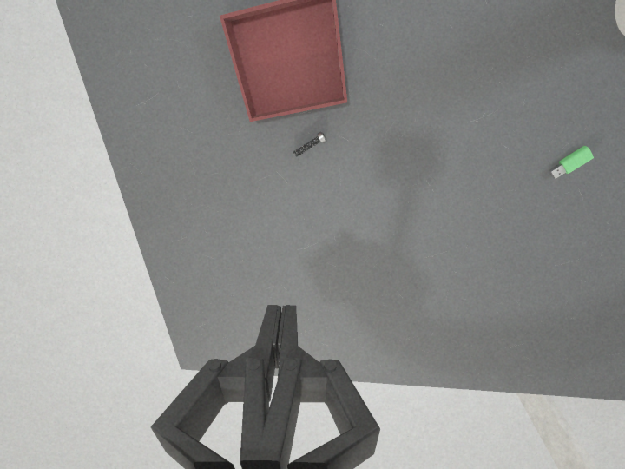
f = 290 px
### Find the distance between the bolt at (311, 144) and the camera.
Relative to the camera, the bolt at (311, 144) sits at a depth of 0.325 m.

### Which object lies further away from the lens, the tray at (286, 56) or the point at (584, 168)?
Of the tray at (286, 56) and the point at (584, 168), the more distant from the viewpoint is the point at (584, 168).

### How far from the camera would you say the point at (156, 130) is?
Along the camera's viewing axis, the point at (156, 130) is 0.333 m out.

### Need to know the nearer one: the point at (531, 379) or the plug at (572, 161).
Weighing the point at (531, 379) against the plug at (572, 161) for camera distance, the nearer is the plug at (572, 161).

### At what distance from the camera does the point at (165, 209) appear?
The point at (165, 209) is at a depth of 0.389 m.

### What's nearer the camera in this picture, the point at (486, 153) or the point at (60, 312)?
Measured from the camera, the closer of the point at (486, 153) and the point at (60, 312) is the point at (486, 153).

